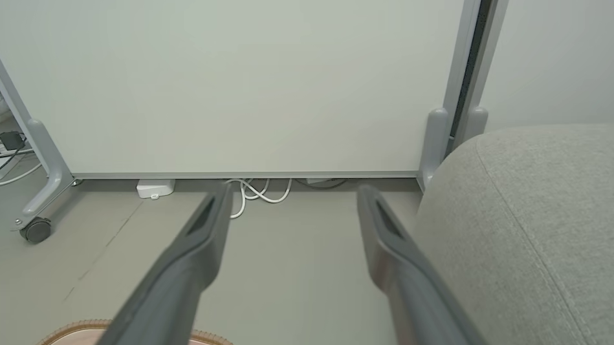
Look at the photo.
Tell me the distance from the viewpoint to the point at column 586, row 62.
58.7 centimeters
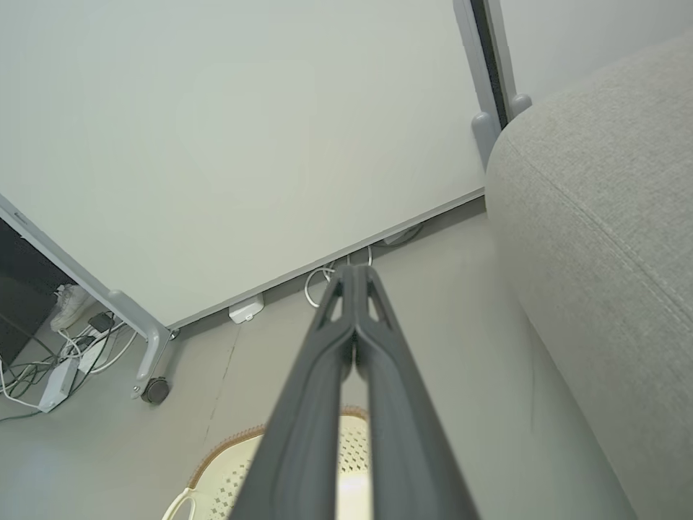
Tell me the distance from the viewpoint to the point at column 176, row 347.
103.1 centimeters
